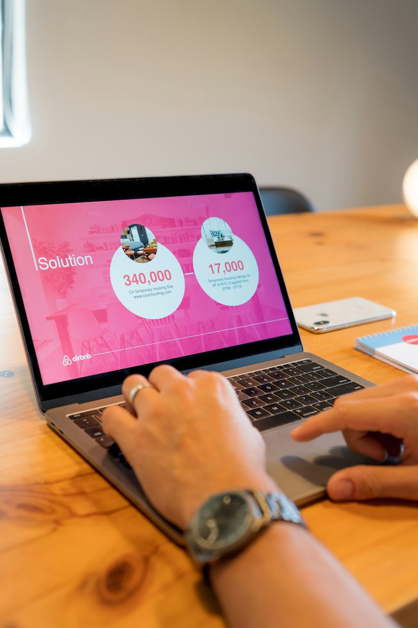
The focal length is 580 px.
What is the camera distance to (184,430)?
1.57 ft

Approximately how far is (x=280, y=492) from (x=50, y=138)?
2.63m

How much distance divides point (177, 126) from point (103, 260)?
259 cm

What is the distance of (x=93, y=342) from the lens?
65 cm

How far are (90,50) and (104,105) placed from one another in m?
0.25

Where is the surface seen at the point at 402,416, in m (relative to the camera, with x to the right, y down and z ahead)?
(0.17, 0.09, 0.51)

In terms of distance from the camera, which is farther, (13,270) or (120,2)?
(120,2)

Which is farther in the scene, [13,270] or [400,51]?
[400,51]

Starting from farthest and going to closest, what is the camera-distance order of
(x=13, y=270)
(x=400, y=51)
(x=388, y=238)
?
1. (x=400, y=51)
2. (x=388, y=238)
3. (x=13, y=270)

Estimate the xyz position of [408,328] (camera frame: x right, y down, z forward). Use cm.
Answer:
(32, 2, 92)

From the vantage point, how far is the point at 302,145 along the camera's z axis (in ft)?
11.8

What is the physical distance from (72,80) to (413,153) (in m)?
2.57

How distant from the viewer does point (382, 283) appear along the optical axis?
121 centimetres

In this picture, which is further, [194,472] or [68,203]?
[68,203]

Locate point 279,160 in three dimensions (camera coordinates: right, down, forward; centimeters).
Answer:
(43, -93, 354)

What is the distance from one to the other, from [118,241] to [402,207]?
5.53 ft

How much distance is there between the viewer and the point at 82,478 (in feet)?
1.76

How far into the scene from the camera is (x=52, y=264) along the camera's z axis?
0.64 metres

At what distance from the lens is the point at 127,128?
295cm

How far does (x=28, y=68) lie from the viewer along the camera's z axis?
259 cm

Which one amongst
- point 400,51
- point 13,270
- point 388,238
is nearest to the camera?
point 13,270

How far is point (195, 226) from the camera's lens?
0.75 m

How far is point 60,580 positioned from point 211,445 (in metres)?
0.15
